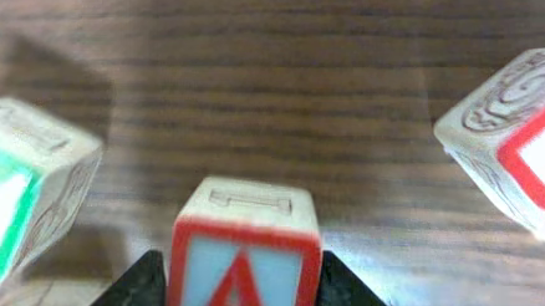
Could you estimate how far pixel (240, 0) is from the camera, in inches? No need to be exact.
4 in
depth from camera for the block at (242, 280)
(Unit: inches) No need to be exact.
3 in
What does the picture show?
Pale toy blocks with coloured borders sit on a dark wood-grain surface, with the dark fingers of a gripper around the one at the bottom, which shows a red letter A.
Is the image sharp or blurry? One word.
Blurry
How far would I have to move to get from pixel (240, 0) to pixel (452, 14) in a straight line, in inches? No need to be exact.
2 in
From the camera, how far is pixel (74, 0), in inches? No need to be exact.
4 in
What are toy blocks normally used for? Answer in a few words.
Stacking and learning letters
